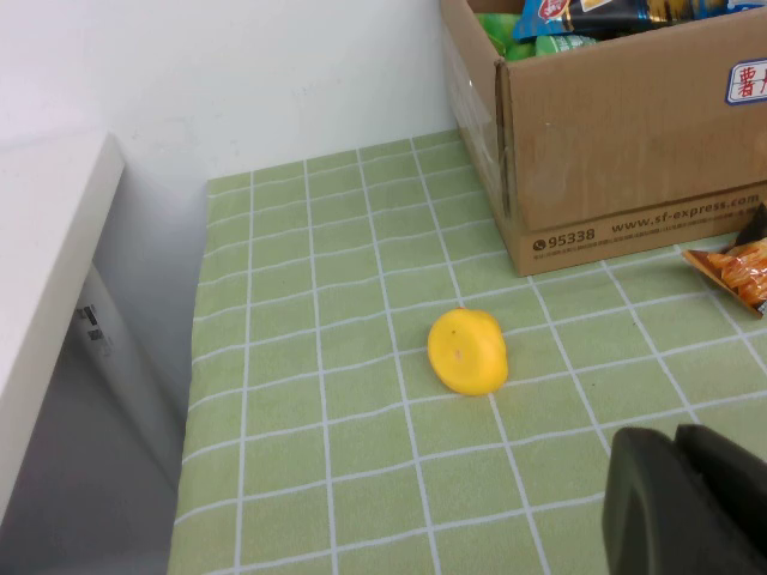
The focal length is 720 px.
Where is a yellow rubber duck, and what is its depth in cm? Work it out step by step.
Location: (467, 350)
Opposite edges: (467, 309), (467, 394)
Apparent size = 394 - 309 = 85 px
Physical size ≈ 5.1 cm
Depth = focal length × physical size / apparent size = 720 × 5.1 / 85 = 43.2 cm
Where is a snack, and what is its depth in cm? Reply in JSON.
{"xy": [734, 267], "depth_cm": 44.4}
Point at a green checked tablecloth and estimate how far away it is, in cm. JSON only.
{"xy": [337, 397], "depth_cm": 44.7}
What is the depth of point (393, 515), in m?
0.376
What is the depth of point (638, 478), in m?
0.095
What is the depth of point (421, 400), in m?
0.431
